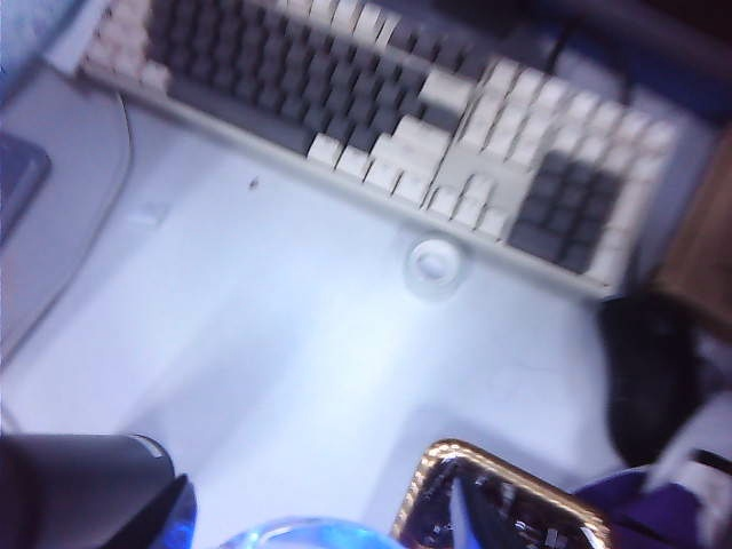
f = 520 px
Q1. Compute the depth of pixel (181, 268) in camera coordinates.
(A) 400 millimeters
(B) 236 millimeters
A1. A

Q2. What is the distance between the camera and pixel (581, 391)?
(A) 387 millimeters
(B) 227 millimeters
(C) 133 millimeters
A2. A

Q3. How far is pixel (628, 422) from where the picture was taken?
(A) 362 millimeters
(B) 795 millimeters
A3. A

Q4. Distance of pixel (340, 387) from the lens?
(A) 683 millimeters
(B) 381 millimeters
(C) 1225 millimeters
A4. B

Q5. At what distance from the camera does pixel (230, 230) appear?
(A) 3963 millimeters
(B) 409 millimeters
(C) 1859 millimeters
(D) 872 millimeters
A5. B

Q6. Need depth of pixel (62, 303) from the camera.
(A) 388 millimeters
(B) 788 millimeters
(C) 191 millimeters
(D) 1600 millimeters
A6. A

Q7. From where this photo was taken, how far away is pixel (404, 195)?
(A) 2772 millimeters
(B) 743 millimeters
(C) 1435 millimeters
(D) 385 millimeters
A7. D

